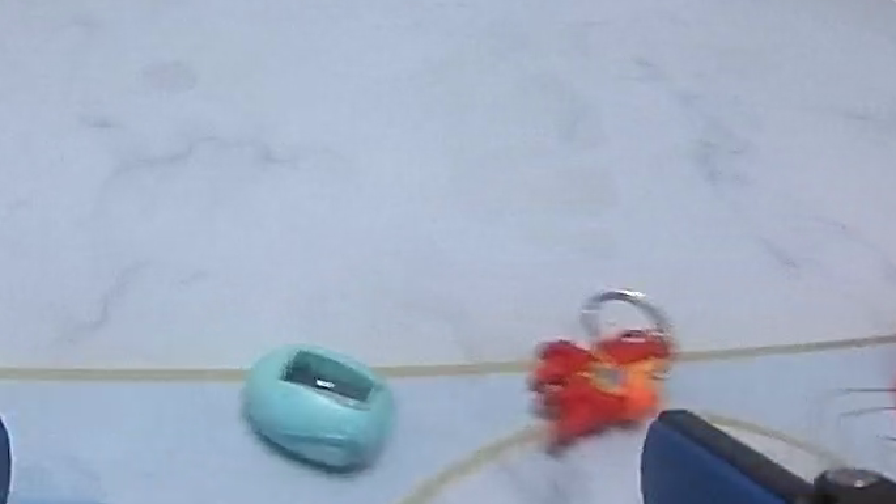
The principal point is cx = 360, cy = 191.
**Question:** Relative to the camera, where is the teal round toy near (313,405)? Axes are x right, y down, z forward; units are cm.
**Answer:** (-0.5, 5.5, 24.4)

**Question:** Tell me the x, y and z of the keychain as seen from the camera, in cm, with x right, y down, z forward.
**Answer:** (7.4, 5.7, 27.3)

